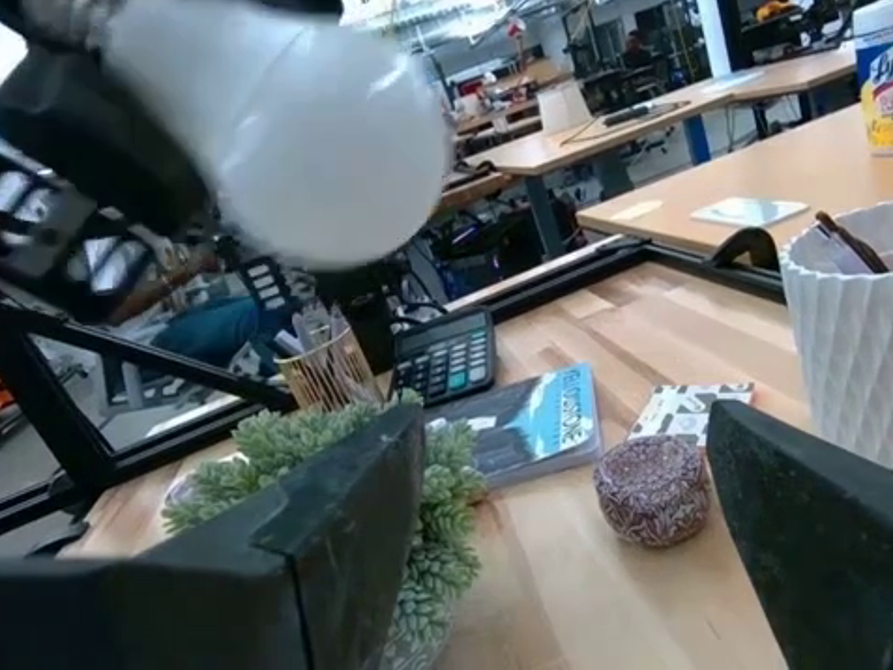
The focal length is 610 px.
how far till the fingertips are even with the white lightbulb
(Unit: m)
0.104 m
